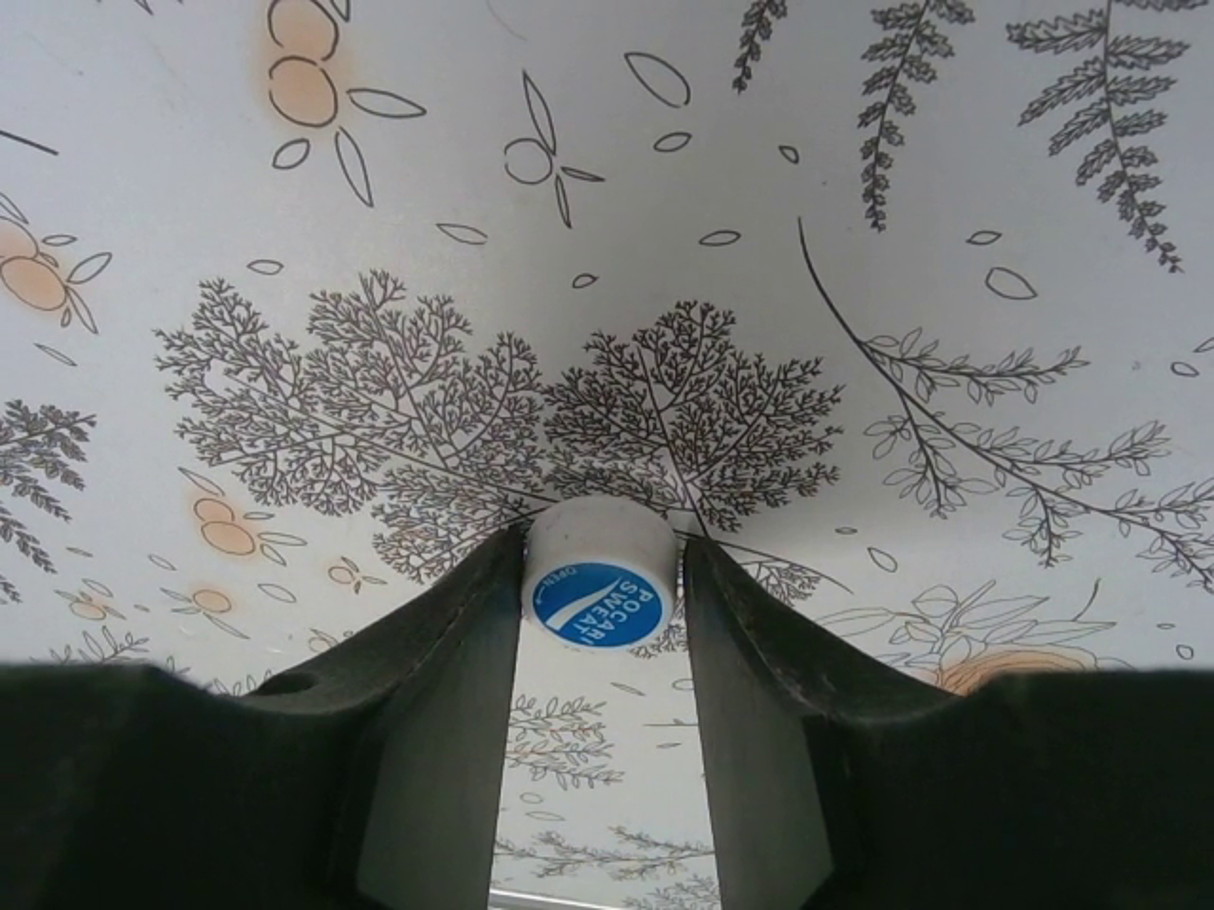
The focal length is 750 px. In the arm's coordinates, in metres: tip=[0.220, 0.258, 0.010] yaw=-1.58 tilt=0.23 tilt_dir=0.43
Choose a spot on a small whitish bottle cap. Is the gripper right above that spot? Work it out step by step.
Small whitish bottle cap: at (600, 573)
Spot straight below the gripper: (602, 547)
Error right in the picture: about 0.001 m
Error up in the picture: about 0.007 m (as if seen from straight overhead; perspective puts the point's pixel below the landing spot)
Picture right, in the arm's axes = (cos(yaw), sin(yaw)) = (cos(-1.58), sin(-1.58)) = (-0.009, -1.000)
Picture up, in the arm's axes = (-sin(yaw), cos(yaw)) = (1.000, -0.009)
Move = error right * picture right + error up * picture up = 0.001 * (-0.009, -1.000) + 0.007 * (1.000, -0.009) = (0.007, -0.001) m
New position = tip + move = (0.220, 0.258) + (0.007, -0.001) = (0.227, 0.257) m
Distance to move = sqrt(0.007^2 + (-0.001)^2) = 0.007 m
Lined up (within 0.02 m)? 0.007 < 0.02, so yes
